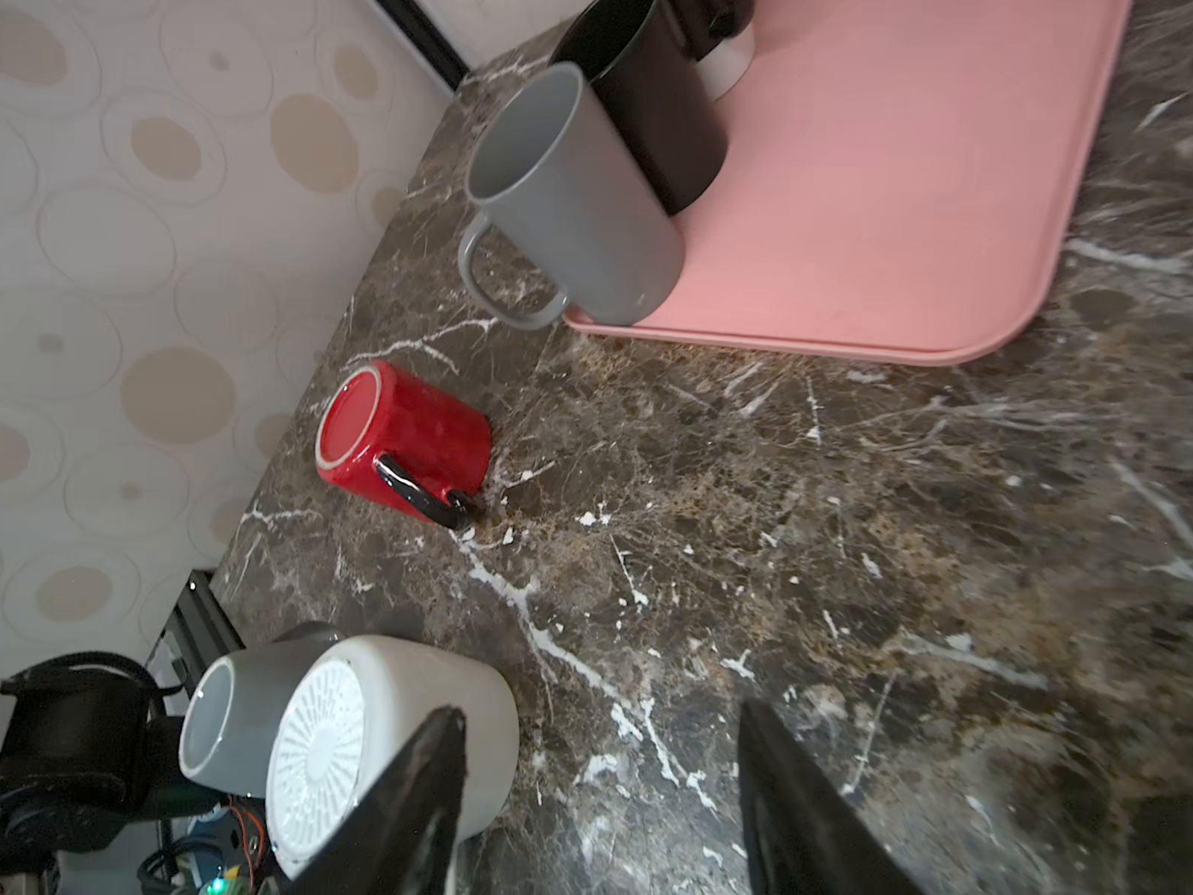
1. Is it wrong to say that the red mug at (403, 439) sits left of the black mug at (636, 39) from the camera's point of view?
No
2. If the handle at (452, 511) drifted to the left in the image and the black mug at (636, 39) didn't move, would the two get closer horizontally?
No
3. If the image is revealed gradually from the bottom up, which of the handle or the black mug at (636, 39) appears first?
The handle
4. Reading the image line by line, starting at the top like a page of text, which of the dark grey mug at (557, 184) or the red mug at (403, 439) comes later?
The red mug
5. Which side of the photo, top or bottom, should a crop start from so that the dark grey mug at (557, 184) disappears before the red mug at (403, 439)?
Top
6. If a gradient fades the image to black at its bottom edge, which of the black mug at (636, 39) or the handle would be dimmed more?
The handle
